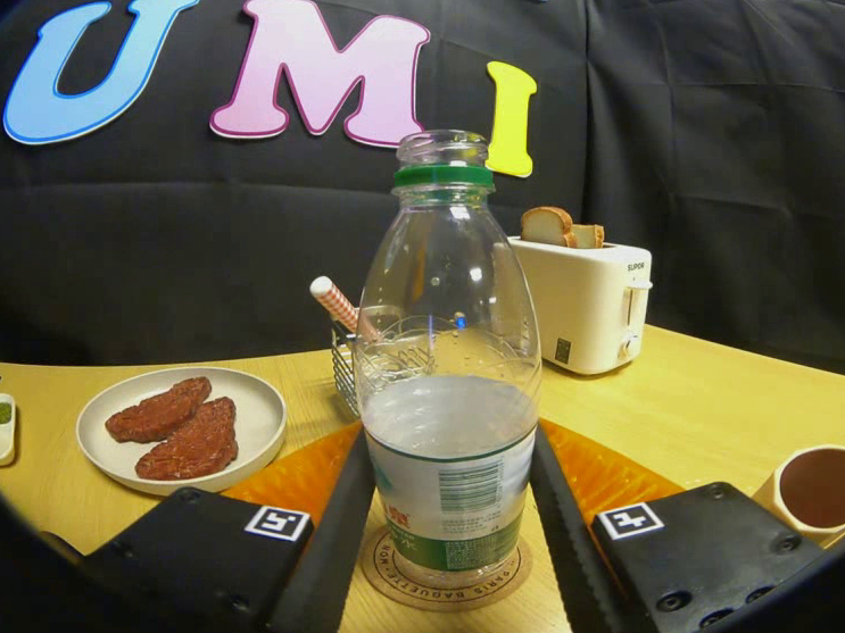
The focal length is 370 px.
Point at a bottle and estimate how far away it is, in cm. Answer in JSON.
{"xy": [446, 348], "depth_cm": 10.0}
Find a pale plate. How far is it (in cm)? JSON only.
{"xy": [245, 388], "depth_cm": 30.8}
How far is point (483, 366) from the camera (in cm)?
10.2
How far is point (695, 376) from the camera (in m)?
0.399
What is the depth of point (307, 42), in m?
0.415
